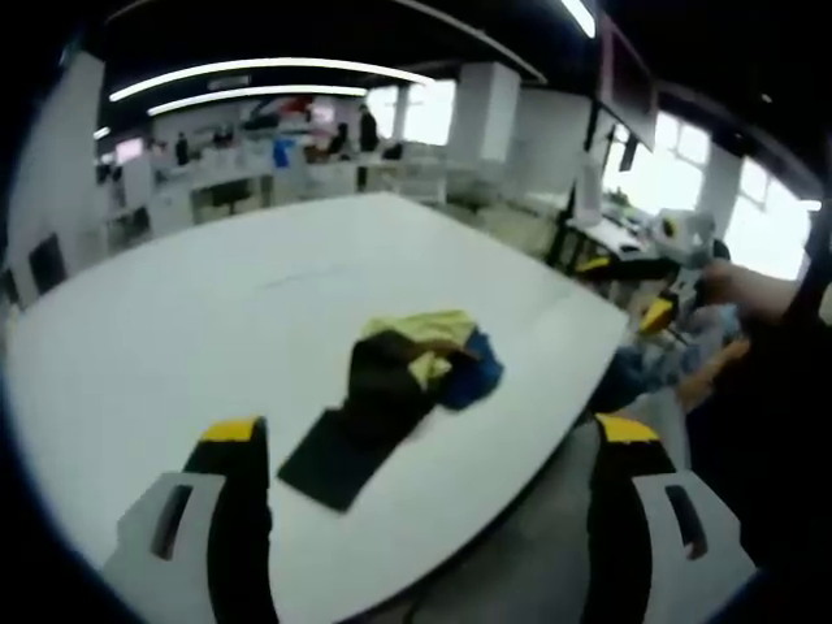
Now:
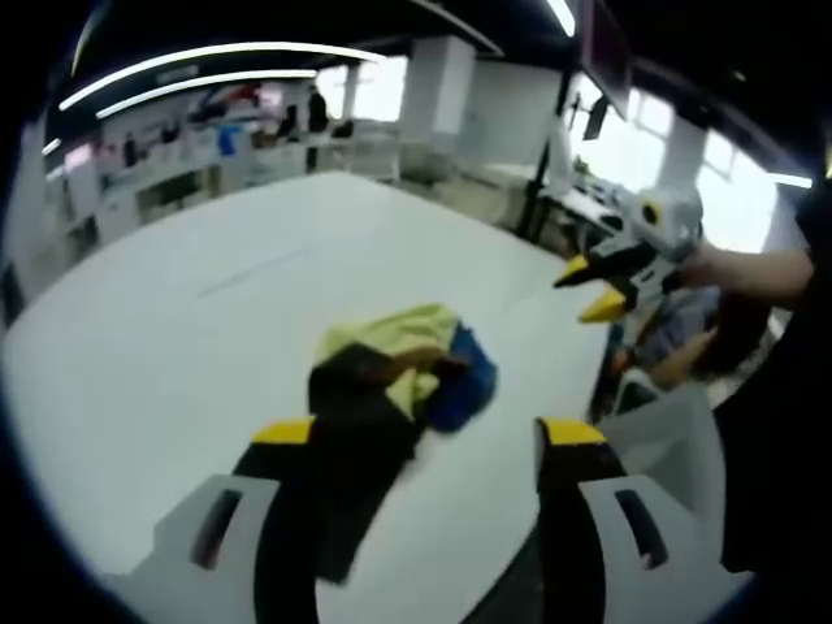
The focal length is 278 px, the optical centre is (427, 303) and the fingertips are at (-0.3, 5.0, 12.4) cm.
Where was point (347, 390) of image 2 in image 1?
[379, 362]
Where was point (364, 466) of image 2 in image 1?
[383, 421]
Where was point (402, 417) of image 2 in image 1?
[418, 388]
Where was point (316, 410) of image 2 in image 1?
[355, 374]
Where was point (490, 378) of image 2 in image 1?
[496, 374]
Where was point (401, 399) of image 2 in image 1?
[419, 373]
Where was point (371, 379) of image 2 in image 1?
[398, 356]
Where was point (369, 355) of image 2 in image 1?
[399, 338]
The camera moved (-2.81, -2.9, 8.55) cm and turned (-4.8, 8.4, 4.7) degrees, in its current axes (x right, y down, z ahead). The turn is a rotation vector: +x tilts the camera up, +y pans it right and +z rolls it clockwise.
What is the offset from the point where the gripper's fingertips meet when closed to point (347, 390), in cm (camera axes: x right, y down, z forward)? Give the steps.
Same point in image 1: (379, 362)
Lens distortion: too large to triangulate
Depth by eye: about 23.0 cm
Right of the camera: about -7.0 cm
Down from the camera: about 7.7 cm
Offset = (right, down, depth) - fingertips = (-7.0, 7.7, 23.0) - (-0.3, 5.0, 12.4) = (-6.7, 2.7, 10.6) cm
Would the fingertips close on that exact spot? no
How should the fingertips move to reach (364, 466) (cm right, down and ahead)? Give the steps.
Same point in image 1: (383, 421)
Lens distortion: too large to triangulate
Depth by eye: about 21.3 cm
Right of the camera: about -5.6 cm
Down from the camera: about 14.6 cm
Offset = (right, down, depth) - fingertips = (-5.6, 14.6, 21.3) - (-0.3, 5.0, 12.4) = (-5.3, 9.6, 8.9) cm
Would the fingertips close on that exact spot? no
